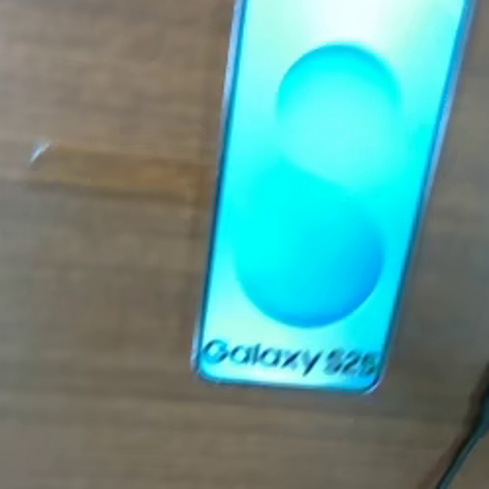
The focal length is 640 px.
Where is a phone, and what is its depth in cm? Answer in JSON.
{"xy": [350, 14], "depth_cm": 19.2}
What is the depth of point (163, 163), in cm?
20.8
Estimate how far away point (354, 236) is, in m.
0.22
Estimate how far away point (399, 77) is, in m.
0.20
